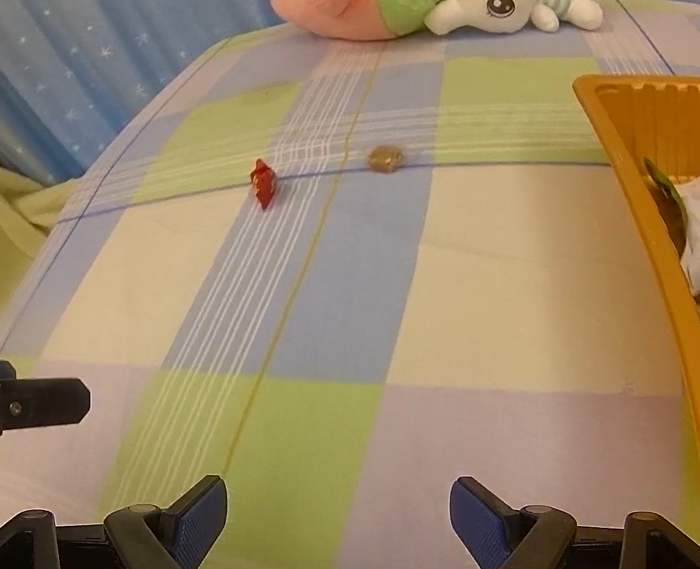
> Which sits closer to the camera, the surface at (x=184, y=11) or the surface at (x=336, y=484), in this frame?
surface at (x=336, y=484)
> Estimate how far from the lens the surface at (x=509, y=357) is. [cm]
22.8
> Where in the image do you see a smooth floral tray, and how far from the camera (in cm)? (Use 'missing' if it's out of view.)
missing
